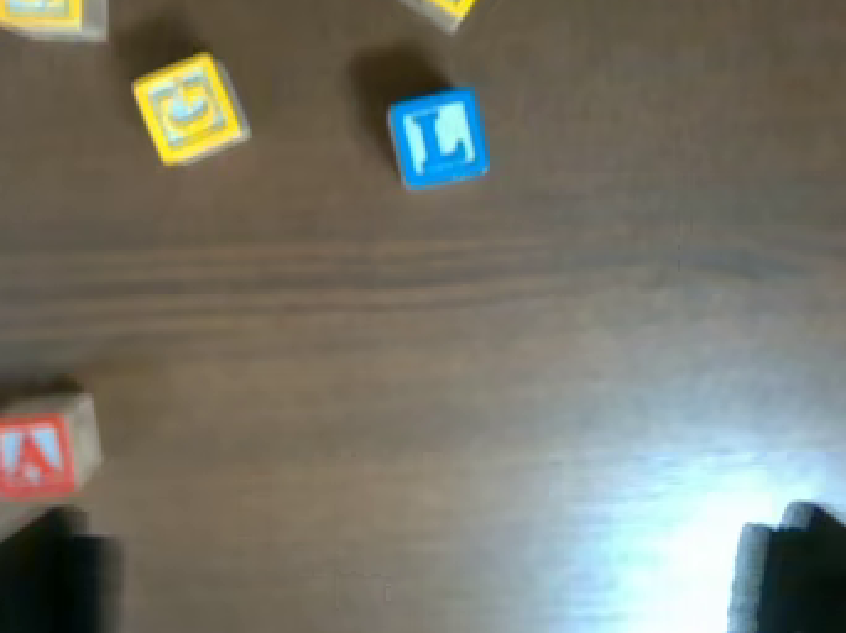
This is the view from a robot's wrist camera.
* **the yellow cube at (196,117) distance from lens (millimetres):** 289
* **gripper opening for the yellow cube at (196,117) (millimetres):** 32
